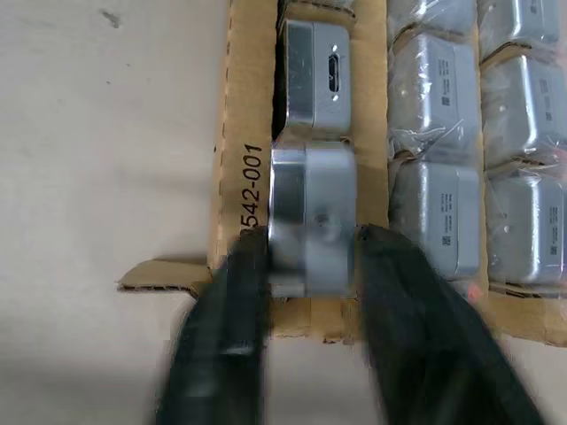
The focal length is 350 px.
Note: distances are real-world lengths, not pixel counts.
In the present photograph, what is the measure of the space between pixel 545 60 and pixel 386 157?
0.07 metres

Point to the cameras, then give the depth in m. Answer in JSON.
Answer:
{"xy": [312, 222], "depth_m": 0.090}

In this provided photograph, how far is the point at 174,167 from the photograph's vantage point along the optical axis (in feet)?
0.42

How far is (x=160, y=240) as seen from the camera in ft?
0.40

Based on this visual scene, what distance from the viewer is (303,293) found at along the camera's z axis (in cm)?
9.4

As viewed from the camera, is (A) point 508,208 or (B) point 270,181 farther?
(A) point 508,208

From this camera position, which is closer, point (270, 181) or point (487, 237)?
point (270, 181)

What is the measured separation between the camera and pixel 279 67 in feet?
0.39

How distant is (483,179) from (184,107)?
11.2 cm

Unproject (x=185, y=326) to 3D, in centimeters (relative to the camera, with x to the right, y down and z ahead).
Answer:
(-1.7, 2.1, 6.4)

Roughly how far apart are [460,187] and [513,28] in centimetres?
7.2

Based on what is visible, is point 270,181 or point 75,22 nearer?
point 270,181

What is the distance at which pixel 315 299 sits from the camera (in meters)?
0.11

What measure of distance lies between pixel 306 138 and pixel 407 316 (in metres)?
0.07

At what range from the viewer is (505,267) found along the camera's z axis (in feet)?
0.41

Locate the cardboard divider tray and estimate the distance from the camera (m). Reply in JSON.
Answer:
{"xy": [237, 159], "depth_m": 0.112}

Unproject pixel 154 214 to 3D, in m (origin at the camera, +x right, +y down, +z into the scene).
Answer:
(-0.044, 0.001, 0.124)

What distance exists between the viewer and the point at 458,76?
4.80 inches

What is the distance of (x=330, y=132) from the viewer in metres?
0.11
